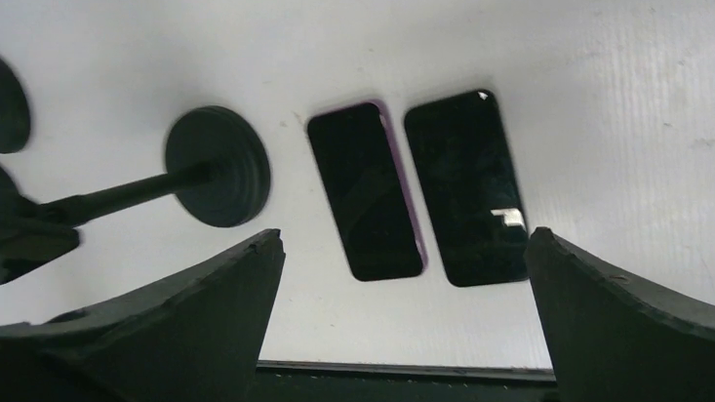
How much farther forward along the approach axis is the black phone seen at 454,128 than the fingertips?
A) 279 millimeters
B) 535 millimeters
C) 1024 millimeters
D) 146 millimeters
D)
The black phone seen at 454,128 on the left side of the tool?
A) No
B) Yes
A)
